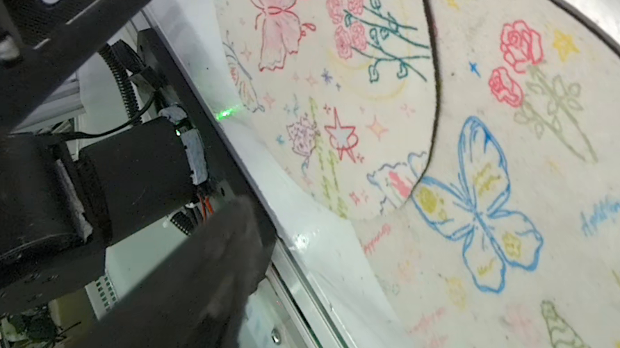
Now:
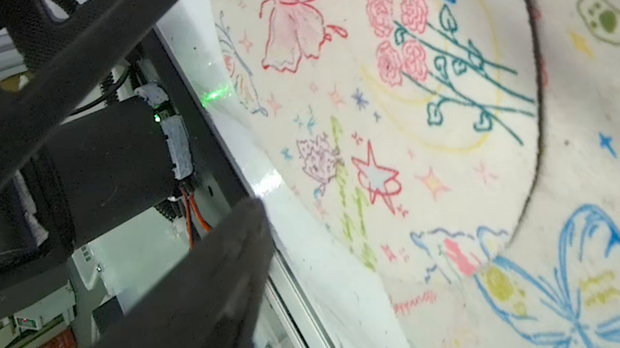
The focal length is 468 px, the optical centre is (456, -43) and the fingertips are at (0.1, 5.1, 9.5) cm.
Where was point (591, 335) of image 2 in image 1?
[484, 218]
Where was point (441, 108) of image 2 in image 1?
[377, 67]
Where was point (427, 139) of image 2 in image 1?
[370, 94]
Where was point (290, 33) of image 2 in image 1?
[278, 37]
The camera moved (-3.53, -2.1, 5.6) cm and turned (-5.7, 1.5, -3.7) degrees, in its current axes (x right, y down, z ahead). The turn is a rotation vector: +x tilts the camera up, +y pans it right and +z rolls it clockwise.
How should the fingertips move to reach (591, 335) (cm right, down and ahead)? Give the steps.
Match in image 1: (484, 218)
Lens distortion: small
With the camera's turn undone = (484, 218) rotated by (5.7, -1.5, 3.7) degrees = (456, 161)
Parallax in y = 161 - 335 = -174 px
Pixels from centre = 161 - (-43) = 204 px
Depth = (focal length * move down - pixels from centre * move ahead) / parallax = (468 * (-2.1) - 204 * 5.6) / (-174) = (-982.8 - 1142.4) / (-174) = -2125.2 / (-174) = 12.2 cm
Right of the camera: about 3.5 cm
Down from the camera: about 9.2 cm
From the fingertips = (right, down, depth) - fingertips = (3.5, 9.2, 12.2) - (0.1, 5.1, 9.5) = (3.4, 4.1, 2.7) cm
Would closing now pinch that exact spot? no
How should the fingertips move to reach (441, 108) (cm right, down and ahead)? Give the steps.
Match in image 1: (377, 67)
Lens distortion: small
With the camera's turn undone = (377, 67) rotated by (5.7, -1.5, 3.7) degrees = (360, 14)
Parallax in y = 14 - 108 = -94 px
Pixels from centre = 14 - (-43) = 57 px
Depth = (focal length * move down - pixels from centre * move ahead) / parallax = (468 * (-2.1) - 57 * 5.6) / (-94) = (-982.8 - 319.2) / (-94) = -1302 / (-94) = 13.9 cm
Right of the camera: about -0.4 cm
Down from the camera: about 4.2 cm
From the fingertips = (right, down, depth) - fingertips = (-0.4, 4.2, 13.9) - (0.1, 5.1, 9.5) = (-0.5, -0.9, 4.4) cm
Would closing now pinch that exact spot? no
